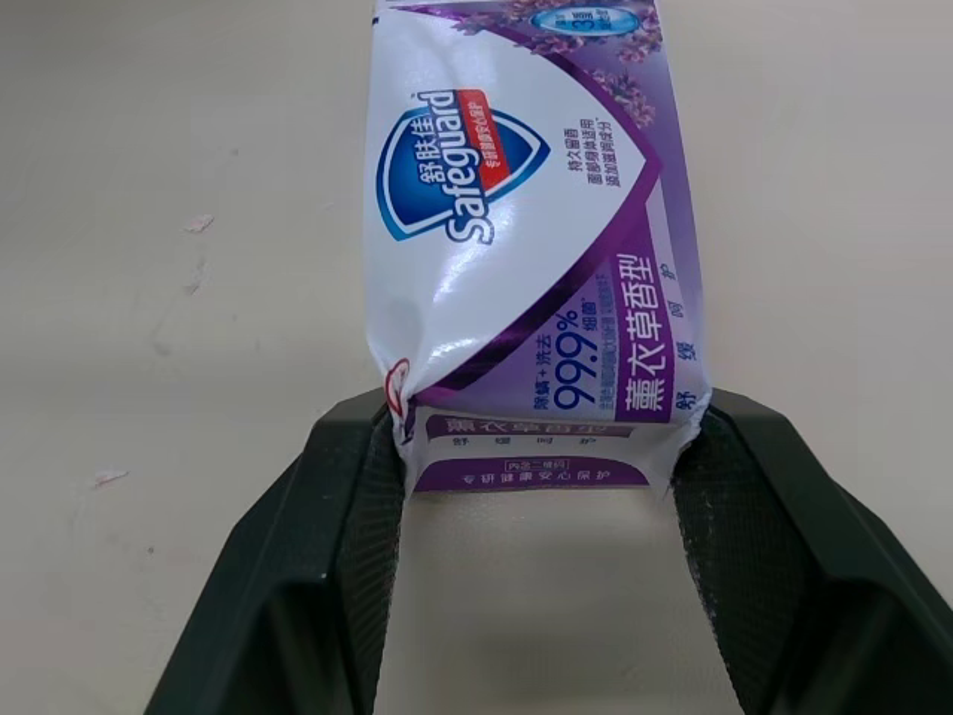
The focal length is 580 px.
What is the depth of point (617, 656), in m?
0.09
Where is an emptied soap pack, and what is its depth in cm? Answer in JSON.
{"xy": [533, 276], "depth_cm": 8.0}
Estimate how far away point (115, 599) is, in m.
0.10
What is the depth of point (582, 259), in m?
0.08
